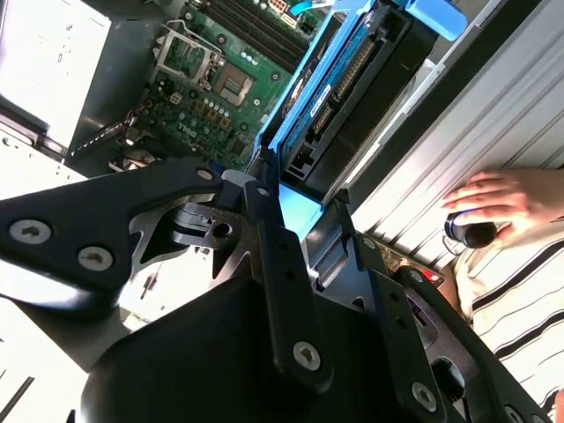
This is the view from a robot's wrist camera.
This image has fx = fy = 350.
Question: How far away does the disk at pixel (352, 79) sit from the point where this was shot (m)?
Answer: 0.130 metres

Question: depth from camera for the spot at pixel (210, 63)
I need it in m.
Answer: 0.415 metres

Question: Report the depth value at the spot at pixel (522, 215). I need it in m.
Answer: 0.439 metres

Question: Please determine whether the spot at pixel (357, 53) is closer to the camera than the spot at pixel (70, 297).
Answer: no

